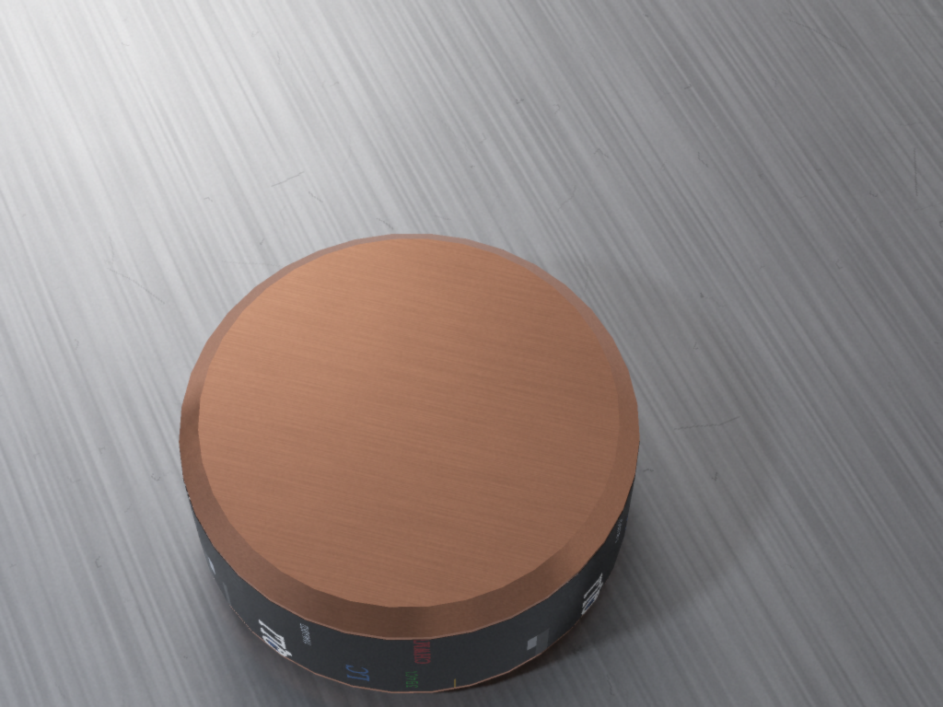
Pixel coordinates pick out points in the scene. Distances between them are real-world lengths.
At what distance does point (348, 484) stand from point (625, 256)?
0.098 meters

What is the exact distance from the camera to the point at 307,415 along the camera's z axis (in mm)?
341

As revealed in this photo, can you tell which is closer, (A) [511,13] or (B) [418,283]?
(B) [418,283]

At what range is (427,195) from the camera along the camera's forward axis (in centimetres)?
40.9

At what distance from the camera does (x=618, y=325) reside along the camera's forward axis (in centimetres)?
39.3

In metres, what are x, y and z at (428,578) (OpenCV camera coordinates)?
(-0.007, 0.039, 0.325)

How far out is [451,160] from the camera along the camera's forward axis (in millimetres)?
414

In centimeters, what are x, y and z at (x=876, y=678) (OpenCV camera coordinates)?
(7.6, 6.2, 35.3)

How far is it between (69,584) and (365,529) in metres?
0.069

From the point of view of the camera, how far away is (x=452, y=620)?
32.3 cm

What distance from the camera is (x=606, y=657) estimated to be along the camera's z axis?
1.163ft

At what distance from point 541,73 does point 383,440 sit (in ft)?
0.406

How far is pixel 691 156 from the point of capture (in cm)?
41.6

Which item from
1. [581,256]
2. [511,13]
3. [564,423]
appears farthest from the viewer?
[511,13]

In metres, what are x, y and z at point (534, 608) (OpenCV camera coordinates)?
(0.011, 0.045, 0.329)

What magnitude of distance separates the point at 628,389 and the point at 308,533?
6.6cm

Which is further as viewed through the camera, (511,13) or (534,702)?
(511,13)

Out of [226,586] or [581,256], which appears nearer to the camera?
[226,586]

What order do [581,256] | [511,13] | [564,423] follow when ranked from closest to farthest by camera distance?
[564,423] < [581,256] < [511,13]

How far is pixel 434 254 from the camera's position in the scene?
0.359 meters

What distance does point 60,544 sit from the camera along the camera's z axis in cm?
36.6

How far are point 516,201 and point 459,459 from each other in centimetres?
9.0

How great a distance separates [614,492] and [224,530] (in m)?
0.070
